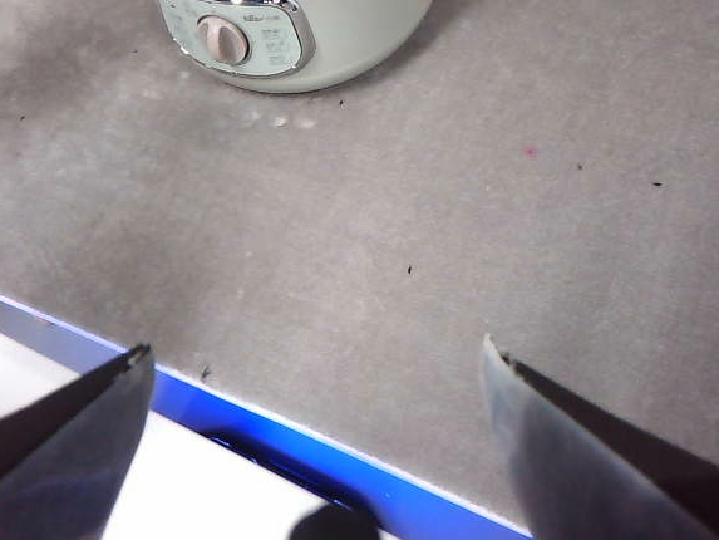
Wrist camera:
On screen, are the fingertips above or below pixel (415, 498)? above
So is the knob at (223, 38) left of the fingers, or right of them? left
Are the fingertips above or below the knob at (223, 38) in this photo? below
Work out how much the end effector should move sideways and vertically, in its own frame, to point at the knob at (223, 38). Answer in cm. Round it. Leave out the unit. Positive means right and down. (-7, -7)
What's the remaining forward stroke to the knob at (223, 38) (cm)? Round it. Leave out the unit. 33
